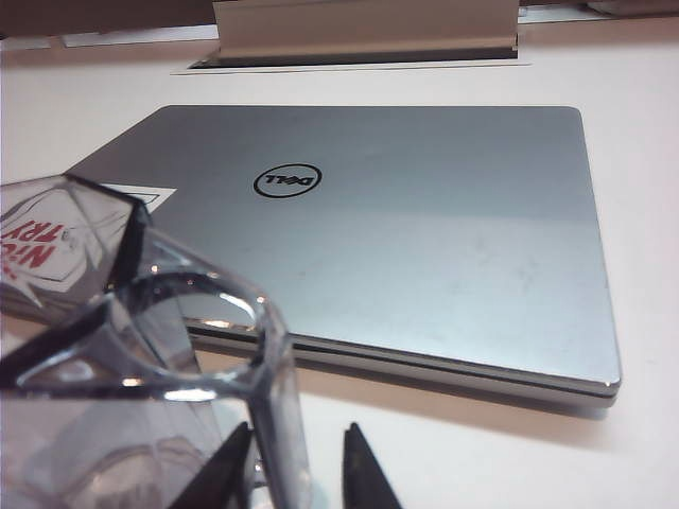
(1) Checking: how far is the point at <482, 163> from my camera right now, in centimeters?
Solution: around 27.2 cm
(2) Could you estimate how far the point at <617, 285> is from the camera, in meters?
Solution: around 0.213 m
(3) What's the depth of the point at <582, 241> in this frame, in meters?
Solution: around 0.208 m
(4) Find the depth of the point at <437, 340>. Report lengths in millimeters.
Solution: around 173 mm
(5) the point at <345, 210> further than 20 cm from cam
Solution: yes
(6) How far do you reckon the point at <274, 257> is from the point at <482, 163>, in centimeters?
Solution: around 13.1 cm
